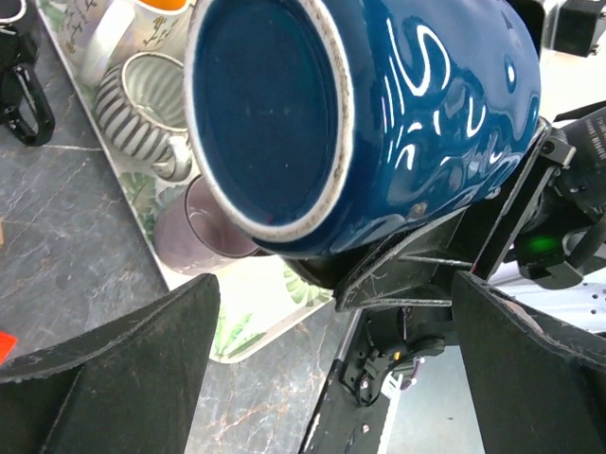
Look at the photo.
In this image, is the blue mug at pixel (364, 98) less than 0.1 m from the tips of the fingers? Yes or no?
Yes

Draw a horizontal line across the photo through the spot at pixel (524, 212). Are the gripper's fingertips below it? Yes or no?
Yes

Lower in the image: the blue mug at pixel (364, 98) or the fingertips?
The fingertips

